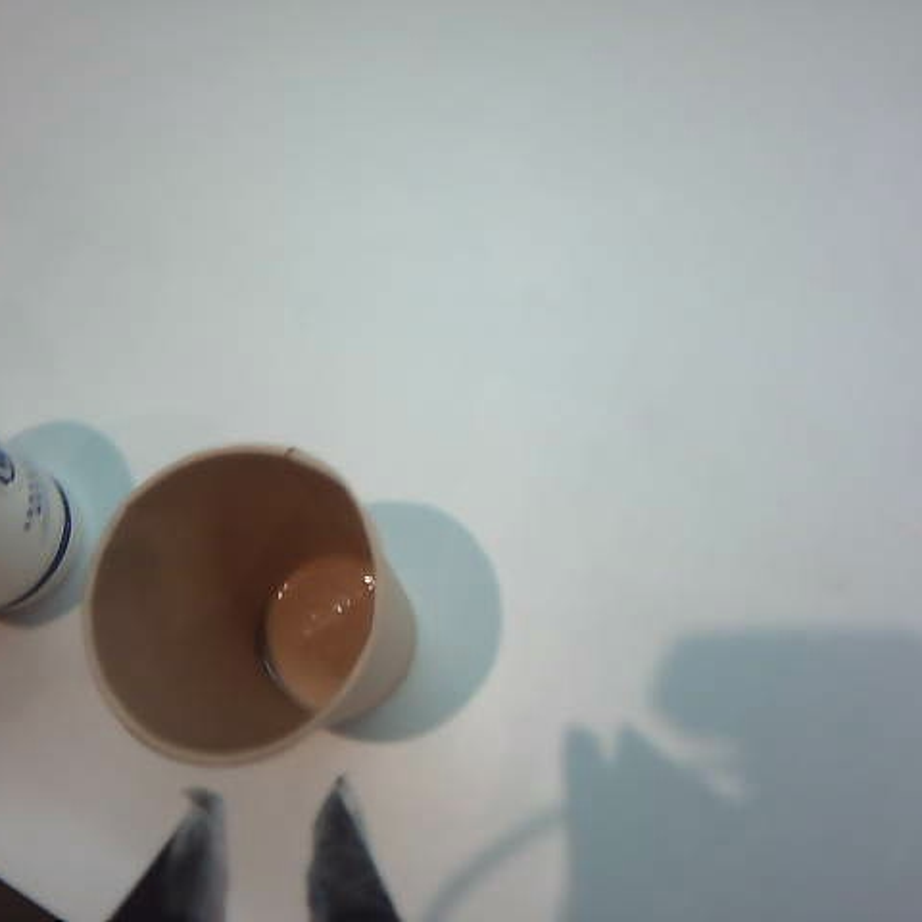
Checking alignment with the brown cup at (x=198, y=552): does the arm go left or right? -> Left
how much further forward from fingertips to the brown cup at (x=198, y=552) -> 13.5 cm
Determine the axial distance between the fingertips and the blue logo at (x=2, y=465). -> 16.9 cm
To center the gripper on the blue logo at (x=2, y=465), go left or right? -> Left
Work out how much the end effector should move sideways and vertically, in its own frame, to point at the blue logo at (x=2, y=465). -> Left: 10.6 cm and down: 6.4 cm
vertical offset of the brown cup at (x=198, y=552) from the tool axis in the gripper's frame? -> Down: 7.1 cm
